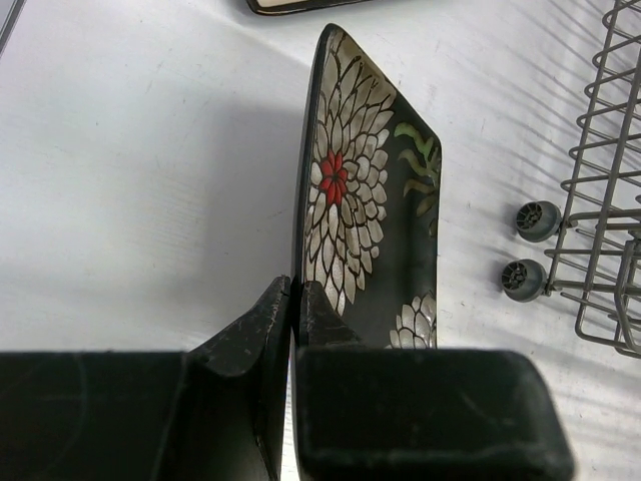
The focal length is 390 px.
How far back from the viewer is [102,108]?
0.222 metres

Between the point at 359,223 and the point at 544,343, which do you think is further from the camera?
the point at 544,343

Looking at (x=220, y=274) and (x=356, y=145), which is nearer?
(x=356, y=145)

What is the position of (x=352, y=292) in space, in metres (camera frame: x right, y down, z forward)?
(0.020, 0.024, 0.202)

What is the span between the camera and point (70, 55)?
0.217m

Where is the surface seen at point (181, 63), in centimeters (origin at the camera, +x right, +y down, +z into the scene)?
(-8.0, -11.1, 23.9)

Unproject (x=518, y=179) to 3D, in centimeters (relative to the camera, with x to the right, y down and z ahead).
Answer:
(18.3, -5.7, 34.7)

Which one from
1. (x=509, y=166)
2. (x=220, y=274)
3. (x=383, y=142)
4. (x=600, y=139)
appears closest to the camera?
(x=383, y=142)

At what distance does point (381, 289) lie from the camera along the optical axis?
22.5cm

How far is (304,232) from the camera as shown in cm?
16.0

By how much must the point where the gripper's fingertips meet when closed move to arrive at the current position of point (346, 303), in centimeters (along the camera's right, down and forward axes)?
(2.2, 1.3, 4.9)

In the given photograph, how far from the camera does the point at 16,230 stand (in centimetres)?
20.6

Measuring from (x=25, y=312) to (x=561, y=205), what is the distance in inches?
16.78

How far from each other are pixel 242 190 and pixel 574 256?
315 mm

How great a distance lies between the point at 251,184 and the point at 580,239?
31.4cm

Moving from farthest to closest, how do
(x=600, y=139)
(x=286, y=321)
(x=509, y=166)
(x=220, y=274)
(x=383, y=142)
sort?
1. (x=600, y=139)
2. (x=509, y=166)
3. (x=220, y=274)
4. (x=383, y=142)
5. (x=286, y=321)

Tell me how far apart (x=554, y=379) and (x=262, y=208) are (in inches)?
12.46

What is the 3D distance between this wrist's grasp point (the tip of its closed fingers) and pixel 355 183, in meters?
0.076

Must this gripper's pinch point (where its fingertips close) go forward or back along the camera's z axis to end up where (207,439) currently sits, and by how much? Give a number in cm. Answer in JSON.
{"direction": "back", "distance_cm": 10.1}

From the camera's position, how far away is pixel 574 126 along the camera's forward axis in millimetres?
378

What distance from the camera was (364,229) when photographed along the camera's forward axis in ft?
0.693

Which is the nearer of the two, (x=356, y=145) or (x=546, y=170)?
(x=356, y=145)

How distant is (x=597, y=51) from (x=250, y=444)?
0.495 metres

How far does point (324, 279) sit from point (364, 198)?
2.18 inches

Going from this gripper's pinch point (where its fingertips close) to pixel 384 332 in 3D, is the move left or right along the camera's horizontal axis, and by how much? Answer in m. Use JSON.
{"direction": "right", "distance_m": 0.047}

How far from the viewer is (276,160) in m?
0.262

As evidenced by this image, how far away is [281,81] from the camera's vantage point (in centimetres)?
26.4
